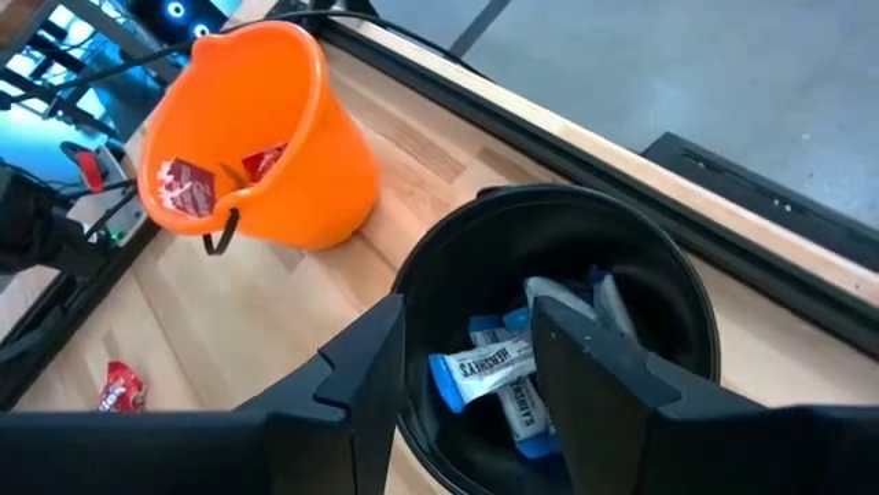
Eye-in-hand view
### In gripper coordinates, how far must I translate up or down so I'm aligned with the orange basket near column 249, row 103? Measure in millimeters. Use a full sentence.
The up/down move of the end effector in its own frame that lines it up with the orange basket near column 249, row 103 is 34 millimeters up.

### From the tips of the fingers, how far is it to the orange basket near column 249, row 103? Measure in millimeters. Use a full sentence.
The orange basket near column 249, row 103 is located 355 millimeters from the end effector's fingertips.

